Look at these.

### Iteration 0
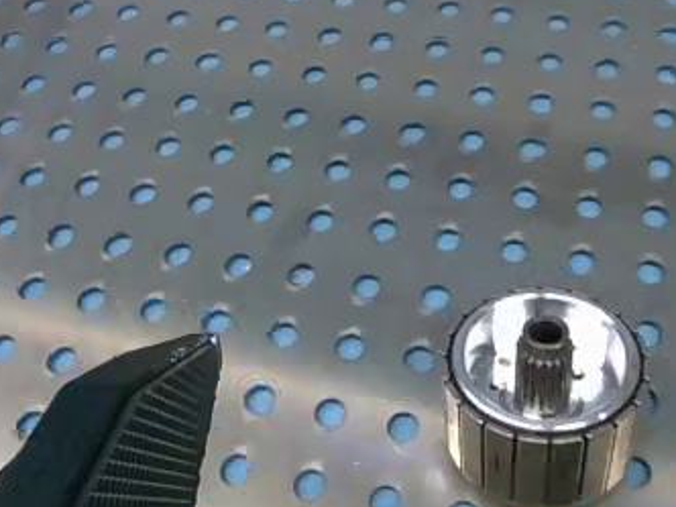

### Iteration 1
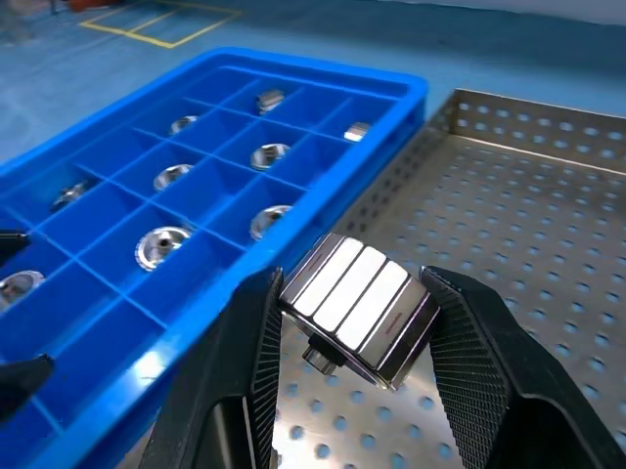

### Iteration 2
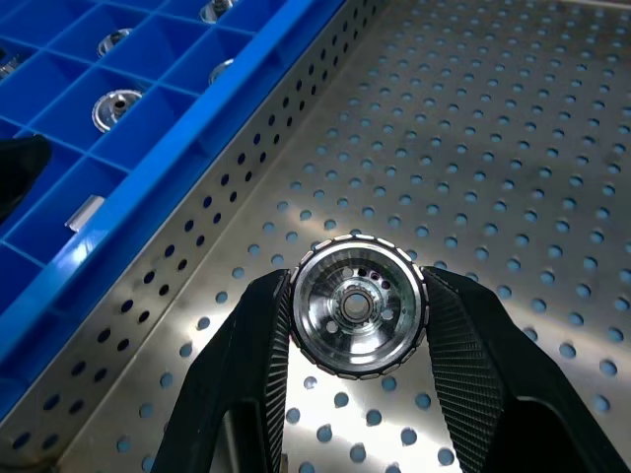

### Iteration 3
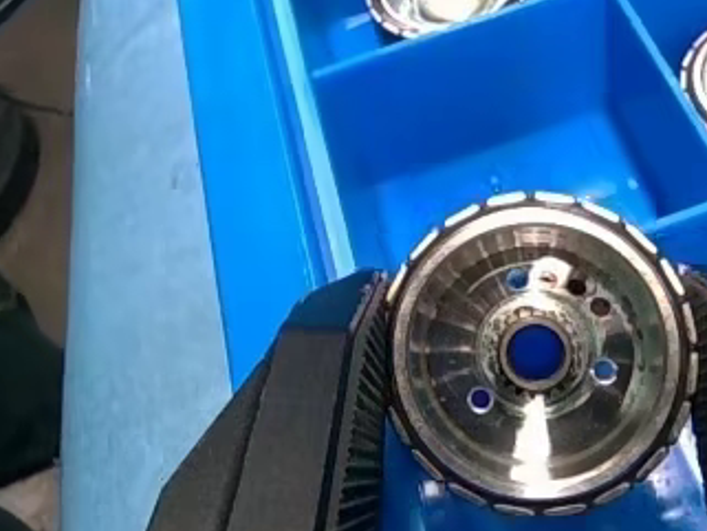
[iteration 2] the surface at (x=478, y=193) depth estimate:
250 millimetres
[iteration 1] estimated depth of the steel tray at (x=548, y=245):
260 millimetres
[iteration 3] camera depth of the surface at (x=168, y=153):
207 millimetres
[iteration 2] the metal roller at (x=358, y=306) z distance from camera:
98 millimetres
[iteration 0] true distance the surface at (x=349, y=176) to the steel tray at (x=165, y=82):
67 millimetres
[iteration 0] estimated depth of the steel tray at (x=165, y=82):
243 millimetres
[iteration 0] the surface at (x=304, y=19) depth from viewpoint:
252 millimetres
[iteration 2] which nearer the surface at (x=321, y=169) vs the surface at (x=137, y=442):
the surface at (x=137, y=442)
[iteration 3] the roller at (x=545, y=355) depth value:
98 millimetres
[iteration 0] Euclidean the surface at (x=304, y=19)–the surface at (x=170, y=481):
193 millimetres
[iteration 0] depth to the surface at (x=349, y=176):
216 millimetres
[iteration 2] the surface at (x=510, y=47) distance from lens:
317 millimetres
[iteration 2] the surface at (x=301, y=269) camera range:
101 millimetres
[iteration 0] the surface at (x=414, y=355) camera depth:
187 millimetres
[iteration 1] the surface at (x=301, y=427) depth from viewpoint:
197 millimetres
